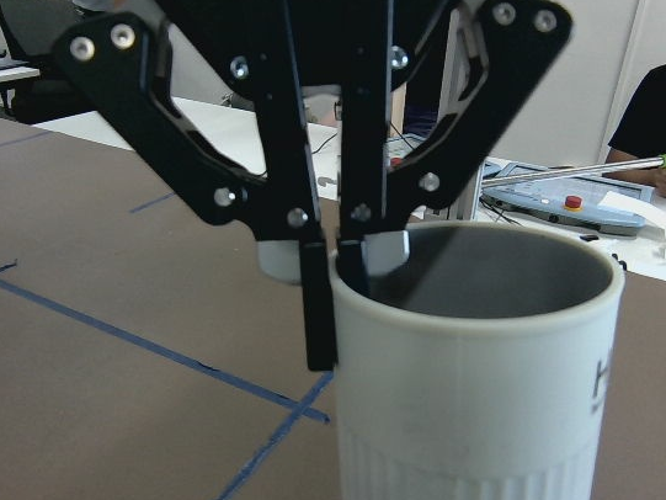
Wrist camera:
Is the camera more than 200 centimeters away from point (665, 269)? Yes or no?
No.
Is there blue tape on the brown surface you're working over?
Yes, there are strips of blue tape on the brown surface.
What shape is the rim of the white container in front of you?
The rim is round.
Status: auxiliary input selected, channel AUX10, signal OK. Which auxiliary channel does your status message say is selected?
AUX10
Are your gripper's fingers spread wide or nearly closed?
Nearly closed
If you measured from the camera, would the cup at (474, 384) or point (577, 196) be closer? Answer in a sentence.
The cup at (474, 384) is closest.
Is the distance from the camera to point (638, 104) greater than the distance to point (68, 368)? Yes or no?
Yes.
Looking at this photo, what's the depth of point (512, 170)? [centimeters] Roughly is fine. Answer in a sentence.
That's 121 centimeters.
